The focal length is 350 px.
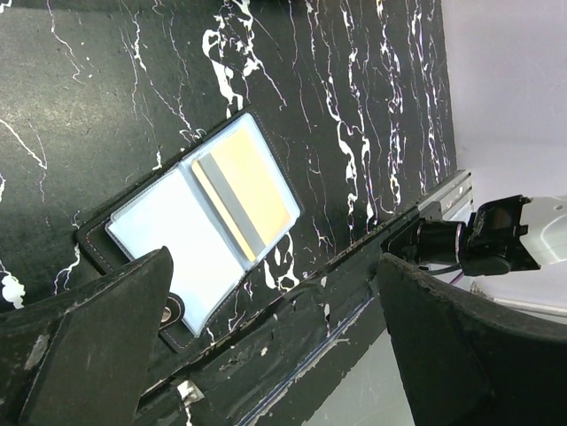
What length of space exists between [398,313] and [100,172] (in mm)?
167

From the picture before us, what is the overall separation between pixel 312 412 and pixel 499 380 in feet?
1.011

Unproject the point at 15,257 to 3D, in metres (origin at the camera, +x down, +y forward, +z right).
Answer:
(0.020, 0.164, -0.125)

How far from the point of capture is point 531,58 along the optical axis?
0.570m

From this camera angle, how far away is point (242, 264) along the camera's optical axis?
25.4 centimetres

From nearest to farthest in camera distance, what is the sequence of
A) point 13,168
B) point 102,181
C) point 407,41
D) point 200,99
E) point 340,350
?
point 13,168, point 102,181, point 200,99, point 340,350, point 407,41

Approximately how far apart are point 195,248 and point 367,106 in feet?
0.926

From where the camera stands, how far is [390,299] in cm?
13.1

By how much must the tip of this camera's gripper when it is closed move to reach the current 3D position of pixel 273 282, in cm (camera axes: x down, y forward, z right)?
(3.7, 14.3, -0.1)

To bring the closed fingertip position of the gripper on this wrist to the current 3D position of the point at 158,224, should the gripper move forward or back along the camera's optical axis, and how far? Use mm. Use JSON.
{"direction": "forward", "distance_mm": 57}

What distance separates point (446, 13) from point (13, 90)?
0.699 meters

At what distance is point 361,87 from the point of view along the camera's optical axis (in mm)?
395

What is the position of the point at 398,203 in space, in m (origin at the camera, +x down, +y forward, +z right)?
(-0.016, 0.468, 0.164)

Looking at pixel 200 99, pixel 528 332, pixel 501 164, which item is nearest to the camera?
pixel 528 332

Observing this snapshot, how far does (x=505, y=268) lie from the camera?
15.57 inches

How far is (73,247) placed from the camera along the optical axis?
0.182 meters

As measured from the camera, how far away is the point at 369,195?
1.350 feet

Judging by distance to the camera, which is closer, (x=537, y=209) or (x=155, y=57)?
(x=155, y=57)

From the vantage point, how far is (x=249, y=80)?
272 millimetres

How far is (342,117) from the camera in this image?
1.206 feet

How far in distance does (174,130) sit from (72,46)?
69mm

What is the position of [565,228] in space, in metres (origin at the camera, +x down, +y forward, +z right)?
(0.013, 0.354, 0.298)

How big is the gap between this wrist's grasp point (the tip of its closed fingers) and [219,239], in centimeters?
9.8

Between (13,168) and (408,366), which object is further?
(13,168)

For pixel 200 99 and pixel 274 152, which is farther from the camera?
pixel 274 152

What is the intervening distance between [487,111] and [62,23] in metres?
0.683

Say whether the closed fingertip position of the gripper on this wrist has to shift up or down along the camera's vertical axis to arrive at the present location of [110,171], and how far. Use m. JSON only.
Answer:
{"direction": "up", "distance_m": 0.044}
